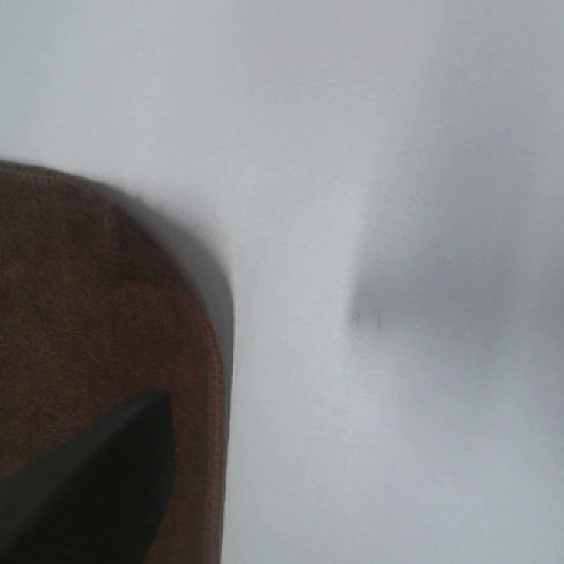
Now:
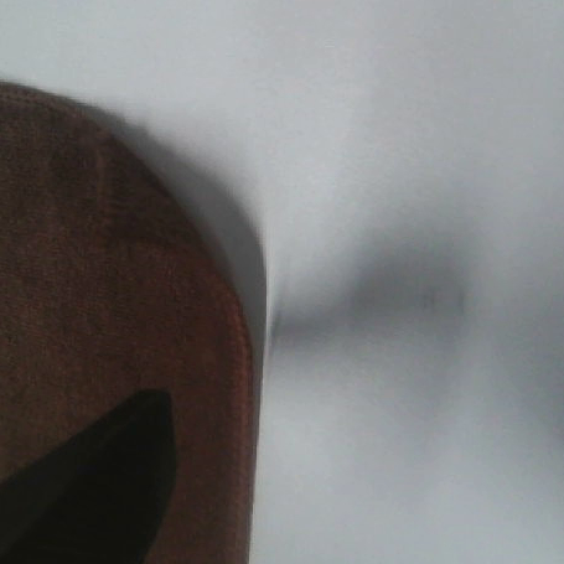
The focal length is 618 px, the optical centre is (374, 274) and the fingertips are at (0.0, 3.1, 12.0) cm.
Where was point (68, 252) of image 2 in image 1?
[79, 295]
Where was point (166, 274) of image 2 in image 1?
[156, 310]
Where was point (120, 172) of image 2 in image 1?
[122, 232]
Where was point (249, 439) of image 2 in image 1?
[221, 439]
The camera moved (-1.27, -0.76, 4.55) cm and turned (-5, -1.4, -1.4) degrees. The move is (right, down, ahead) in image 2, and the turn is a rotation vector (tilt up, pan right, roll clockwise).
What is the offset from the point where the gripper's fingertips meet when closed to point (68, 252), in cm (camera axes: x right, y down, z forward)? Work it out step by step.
Match in image 1: (79, 295)
Lens distortion: small
Corrected for the turn = (79, 295) rotated by (5, 1.4, 1.4) degrees = (97, 234)
Disparity in x = 97 − 68 = 29 px
Pixels from centre = 97 − 374 = -277 px
Depth = (focal length × move right − pixels from centre × move ahead) / disparity = (618 × (-1.27) − (-277) × 4.55) / 29 = (-784.86 − (-1260.35)) / 29 = 475.49 / 29 = 16.4 cm
Right of the camera = (x − centre x) × depth / focal length = (68 − 374) × 16.4 / 618 = -8.1 cm
Down from the camera = (y − centre y) × depth / focal length = (252 − 274) × 16.4 / 618 = -0.6 cm
Offset = (right, down, depth) − fingertips = (-8.1, -0.6, 16.4) − (0.0, 3.1, 12.0) = (-8.1, -3.7, 4.4) cm
Would the fingertips close on that exact spot? no
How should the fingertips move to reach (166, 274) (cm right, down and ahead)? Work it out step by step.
Match in image 1: (156, 310)
Lens distortion: small
Corrected for the turn = (156, 310) rotated by (5, 1.4, 1.4) degrees = (173, 251)
Disparity in y = 251 − 274 = -23 px
Pixels from centre = 251 − 274 = -23 px
Depth = (focal length × move down − pixels from centre × move ahead) / disparity = (618 × (-0.76) − (-23) × 4.55) / (-23) = (-469.68 − (-104.65)) / (-23) = -365.03 / (-23) = 15.9 cm
Right of the camera = (x − centre x) × depth / focal length = (166 − 374) × 15.9 / 618 = -5.4 cm
Down from the camera = (y − centre y) × depth / focal length = (274 − 274) × 15.9 / 618 = 0.0 cm
Offset = (right, down, depth) − fingertips = (-5.4, 0.0, 15.9) − (0.0, 3.1, 12.0) = (-5.4, -3.1, 3.9) cm
Would the fingertips close on that exact spot? no
